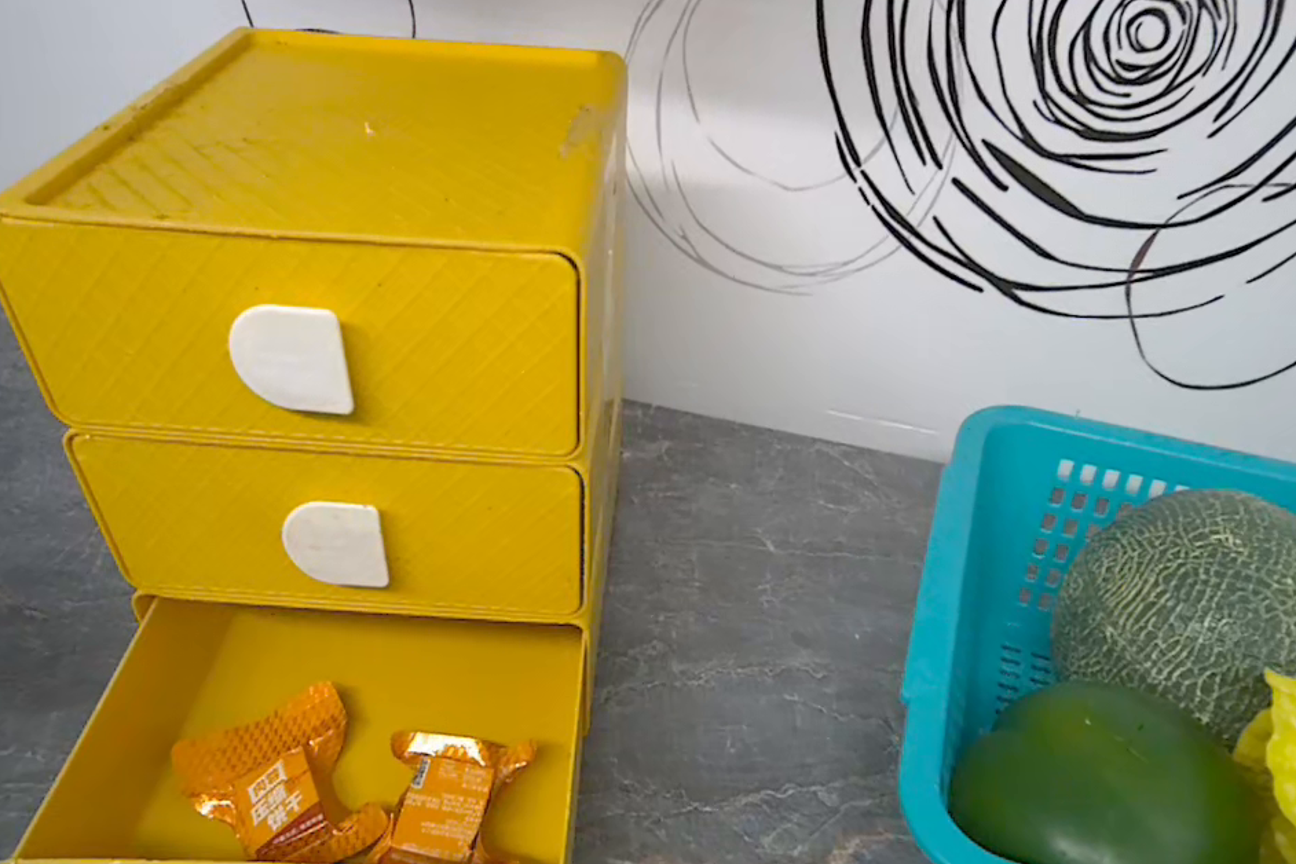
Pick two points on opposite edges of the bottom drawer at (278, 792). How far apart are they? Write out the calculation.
True size ≈ 19.3 cm
Opposite edges: (59, 778), (571, 811)
Size in pixels = √((571 - 59)² + (811 - 778)²) = 513 px
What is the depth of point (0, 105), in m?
0.68
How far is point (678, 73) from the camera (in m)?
0.55
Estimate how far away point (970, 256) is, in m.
0.56
